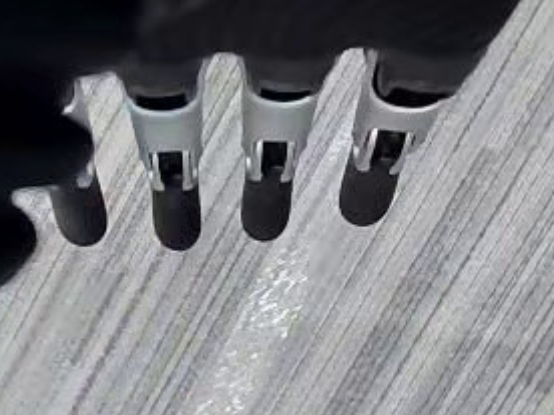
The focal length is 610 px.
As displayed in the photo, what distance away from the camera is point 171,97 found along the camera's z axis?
14.0 centimetres

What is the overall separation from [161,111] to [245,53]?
60 millimetres

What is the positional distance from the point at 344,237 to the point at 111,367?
10.70 inches

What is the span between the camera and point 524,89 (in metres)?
0.60

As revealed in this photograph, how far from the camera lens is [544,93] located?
598 millimetres

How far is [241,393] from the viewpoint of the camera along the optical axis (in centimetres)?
56.7

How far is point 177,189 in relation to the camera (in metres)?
0.17

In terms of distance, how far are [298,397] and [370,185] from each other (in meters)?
0.43

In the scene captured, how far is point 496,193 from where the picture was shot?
579 millimetres

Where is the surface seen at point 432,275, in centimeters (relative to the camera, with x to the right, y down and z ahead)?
(13.5, 6.3, 56.7)

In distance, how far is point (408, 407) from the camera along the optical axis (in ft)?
1.76

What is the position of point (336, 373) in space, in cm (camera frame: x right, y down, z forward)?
(5.5, 15.3, 55.7)

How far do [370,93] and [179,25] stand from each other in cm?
6.7

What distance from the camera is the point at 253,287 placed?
1.961 ft

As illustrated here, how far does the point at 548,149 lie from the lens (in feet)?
1.91

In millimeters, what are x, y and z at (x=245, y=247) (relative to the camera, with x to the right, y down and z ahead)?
(-31, 40, 612)
